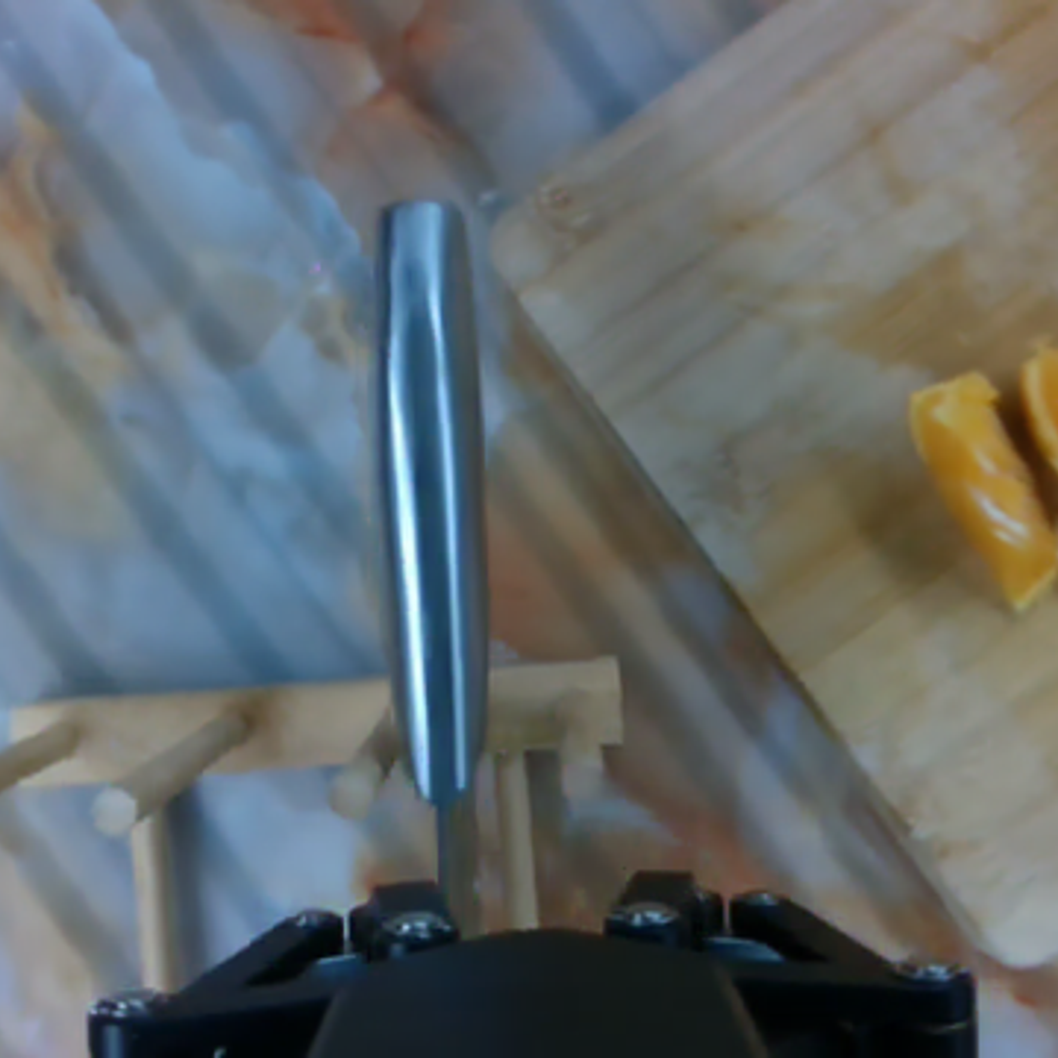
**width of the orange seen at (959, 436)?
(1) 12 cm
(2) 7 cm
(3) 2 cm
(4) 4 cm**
3

